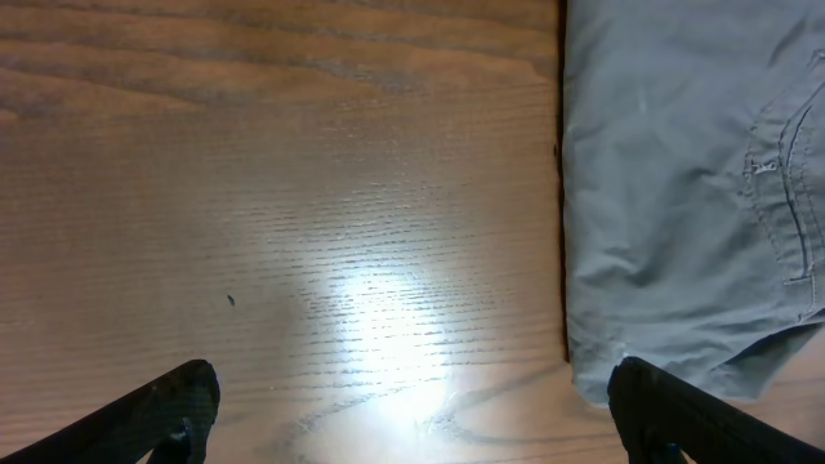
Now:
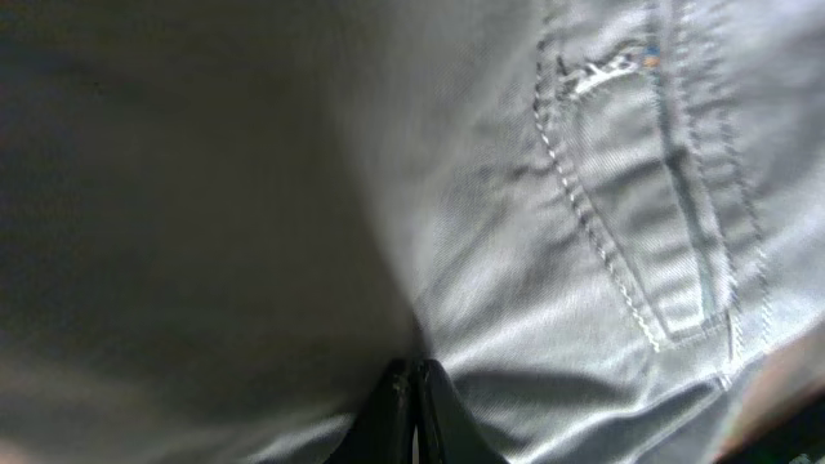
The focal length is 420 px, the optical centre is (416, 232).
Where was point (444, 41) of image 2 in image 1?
[692, 157]
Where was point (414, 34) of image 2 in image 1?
[684, 153]
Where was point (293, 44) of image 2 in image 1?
[652, 150]
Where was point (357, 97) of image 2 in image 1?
[661, 169]
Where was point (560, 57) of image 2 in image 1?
[727, 171]
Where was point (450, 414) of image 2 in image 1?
on the gripper
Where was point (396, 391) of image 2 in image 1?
on the gripper
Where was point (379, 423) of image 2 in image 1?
on the gripper
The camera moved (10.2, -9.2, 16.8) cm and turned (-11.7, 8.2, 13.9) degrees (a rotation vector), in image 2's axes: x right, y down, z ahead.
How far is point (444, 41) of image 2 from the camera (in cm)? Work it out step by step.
In image 1: (692, 157)
Lens distortion: small
With the camera's turn undone = (692, 157) rotated by (11.7, -8.2, -13.9) degrees = (594, 16)
Parallax in x = 594 − 444 = 150 px
Pixels from centre = 594 − 416 = 178 px
Depth = (focal length × move right − pixels from centre × move ahead) / parallax = (420 × 10.2 − 178 × 16.8) / 150 = (4284 − 2990.4) / 150 = 1293.6 / 150 = 8.6 cm
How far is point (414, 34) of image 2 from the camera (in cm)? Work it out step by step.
In image 1: (684, 153)
Lens distortion: small
With the camera's turn undone = (684, 153) rotated by (11.7, -8.2, -13.9) degrees = (586, 13)
Parallax in x = 586 − 414 = 172 px
Pixels from centre = 586 − 416 = 170 px
Depth = (focal length × move right − pixels from centre × move ahead) / parallax = (420 × 10.2 − 170 × 16.8) / 172 = (4284 − 2856) / 172 = 1428 / 172 = 8.3 cm
